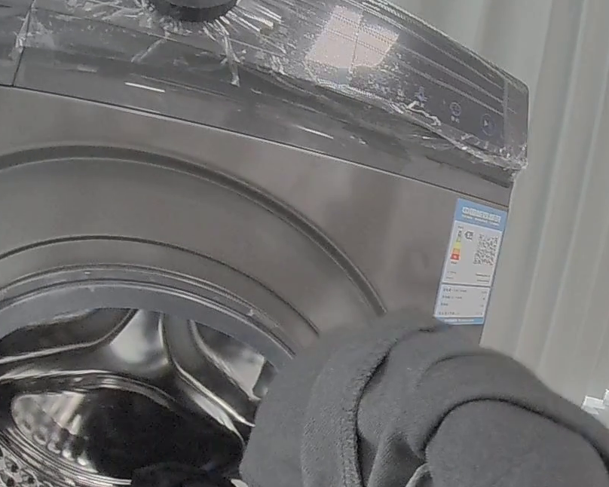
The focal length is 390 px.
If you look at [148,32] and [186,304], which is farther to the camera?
[186,304]

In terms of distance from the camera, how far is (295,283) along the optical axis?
0.273 metres

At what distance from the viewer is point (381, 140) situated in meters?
0.265

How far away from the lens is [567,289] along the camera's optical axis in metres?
1.053

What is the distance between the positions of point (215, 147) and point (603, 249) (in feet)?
4.507

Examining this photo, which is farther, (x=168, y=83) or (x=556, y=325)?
(x=556, y=325)

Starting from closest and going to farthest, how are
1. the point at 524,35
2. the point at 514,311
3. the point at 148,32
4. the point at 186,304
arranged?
the point at 148,32 < the point at 186,304 < the point at 524,35 < the point at 514,311

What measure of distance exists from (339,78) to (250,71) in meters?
0.055

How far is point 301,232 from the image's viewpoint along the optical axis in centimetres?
26.5

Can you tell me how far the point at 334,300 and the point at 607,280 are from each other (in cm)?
140.4

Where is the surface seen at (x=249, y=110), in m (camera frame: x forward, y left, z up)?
(0.234, 0.035, 0.077)

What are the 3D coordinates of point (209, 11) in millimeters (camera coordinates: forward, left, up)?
(206, 59, 123)

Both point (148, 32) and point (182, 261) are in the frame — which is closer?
point (148, 32)

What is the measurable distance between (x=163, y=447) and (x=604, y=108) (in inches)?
56.83

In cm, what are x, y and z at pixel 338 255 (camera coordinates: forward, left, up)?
(27.5, -2.3, -0.8)

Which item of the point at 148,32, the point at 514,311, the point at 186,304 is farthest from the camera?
the point at 514,311

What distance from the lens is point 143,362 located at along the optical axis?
1.730ft

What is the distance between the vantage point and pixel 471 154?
0.945ft

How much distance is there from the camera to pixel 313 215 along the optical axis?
0.263 m

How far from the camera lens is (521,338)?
1003 millimetres

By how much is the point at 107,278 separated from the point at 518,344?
42.78 inches

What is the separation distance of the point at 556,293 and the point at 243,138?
115.5 centimetres

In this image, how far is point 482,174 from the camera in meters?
0.299
